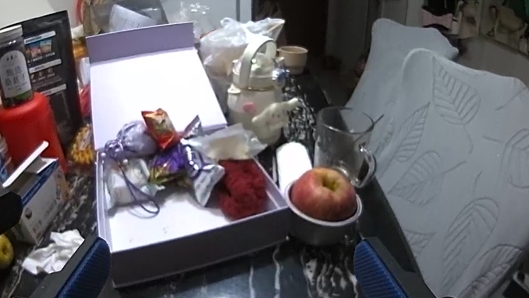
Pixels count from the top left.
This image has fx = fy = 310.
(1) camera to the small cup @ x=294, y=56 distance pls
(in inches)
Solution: 35.6
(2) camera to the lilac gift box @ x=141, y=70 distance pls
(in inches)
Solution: 22.7
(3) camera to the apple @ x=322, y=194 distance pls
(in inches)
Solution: 13.2
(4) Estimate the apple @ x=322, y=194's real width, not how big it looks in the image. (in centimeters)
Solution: 7.8
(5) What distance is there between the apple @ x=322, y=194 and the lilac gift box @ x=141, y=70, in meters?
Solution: 0.418
